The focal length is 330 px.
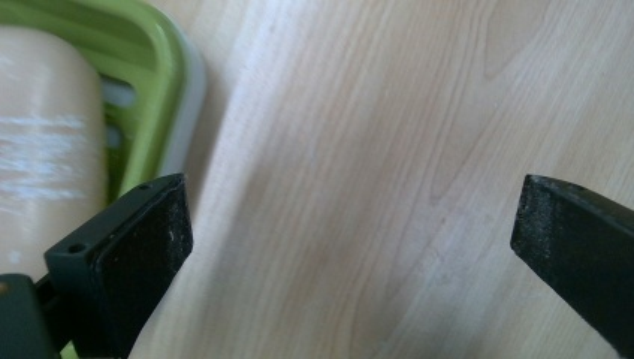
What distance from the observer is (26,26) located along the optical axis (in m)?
0.124

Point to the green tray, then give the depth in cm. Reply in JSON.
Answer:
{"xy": [160, 60], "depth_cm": 10.3}

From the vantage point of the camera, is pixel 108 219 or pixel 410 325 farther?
pixel 410 325

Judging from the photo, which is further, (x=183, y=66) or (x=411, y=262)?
(x=411, y=262)

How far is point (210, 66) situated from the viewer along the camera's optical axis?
0.139 meters

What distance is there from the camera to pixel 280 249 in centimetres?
14.8

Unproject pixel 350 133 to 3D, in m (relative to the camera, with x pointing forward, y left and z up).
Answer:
(0.144, -0.015, 0.020)

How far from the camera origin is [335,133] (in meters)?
0.144

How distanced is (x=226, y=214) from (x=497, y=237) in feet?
0.414

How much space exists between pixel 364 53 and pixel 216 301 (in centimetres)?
13.0

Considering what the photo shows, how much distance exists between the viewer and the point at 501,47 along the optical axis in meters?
0.143

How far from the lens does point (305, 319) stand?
0.500ft

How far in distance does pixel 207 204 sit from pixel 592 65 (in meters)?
0.184

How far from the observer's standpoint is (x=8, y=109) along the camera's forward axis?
0.100 meters

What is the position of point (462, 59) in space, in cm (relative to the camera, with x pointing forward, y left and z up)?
(14.3, -6.4, 5.3)

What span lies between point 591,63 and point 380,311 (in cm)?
14.8

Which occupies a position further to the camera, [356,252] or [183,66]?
[356,252]

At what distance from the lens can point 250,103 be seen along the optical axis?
5.56 inches
